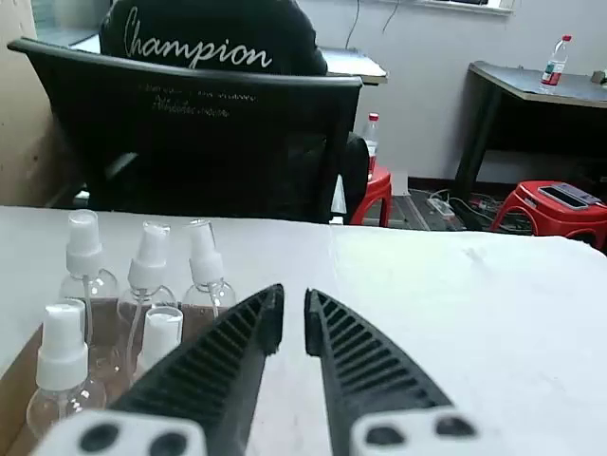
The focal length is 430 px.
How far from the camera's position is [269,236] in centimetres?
57.8

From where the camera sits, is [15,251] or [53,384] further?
[15,251]

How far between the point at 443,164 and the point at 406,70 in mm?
551

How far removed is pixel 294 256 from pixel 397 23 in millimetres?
1811

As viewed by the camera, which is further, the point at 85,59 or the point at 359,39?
the point at 359,39

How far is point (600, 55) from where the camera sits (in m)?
2.021

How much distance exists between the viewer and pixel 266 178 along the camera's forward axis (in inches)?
29.15

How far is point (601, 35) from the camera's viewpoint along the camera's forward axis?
198.5 cm

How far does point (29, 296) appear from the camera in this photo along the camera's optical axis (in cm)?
43.2

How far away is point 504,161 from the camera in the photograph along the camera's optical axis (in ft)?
7.230

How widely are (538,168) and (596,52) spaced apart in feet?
1.920

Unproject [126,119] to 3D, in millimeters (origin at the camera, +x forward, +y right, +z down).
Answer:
(650, -258, -153)

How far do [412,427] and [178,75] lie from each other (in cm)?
59.9

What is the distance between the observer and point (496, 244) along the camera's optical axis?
60.5 centimetres

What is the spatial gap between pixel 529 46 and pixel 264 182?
1.877 metres

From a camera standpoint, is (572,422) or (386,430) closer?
(386,430)

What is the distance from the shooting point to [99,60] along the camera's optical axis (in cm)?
58.6

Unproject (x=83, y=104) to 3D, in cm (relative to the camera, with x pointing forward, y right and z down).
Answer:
(63.6, -31.5, -17.2)

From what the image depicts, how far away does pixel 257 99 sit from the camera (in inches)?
24.35

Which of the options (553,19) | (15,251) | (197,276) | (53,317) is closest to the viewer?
(53,317)

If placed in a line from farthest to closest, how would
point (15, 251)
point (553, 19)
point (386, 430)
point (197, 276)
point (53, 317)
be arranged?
point (553, 19), point (15, 251), point (197, 276), point (53, 317), point (386, 430)

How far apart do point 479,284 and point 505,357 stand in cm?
11.3

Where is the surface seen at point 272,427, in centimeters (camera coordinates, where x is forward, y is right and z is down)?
(34.3, -2.0, 16.4)
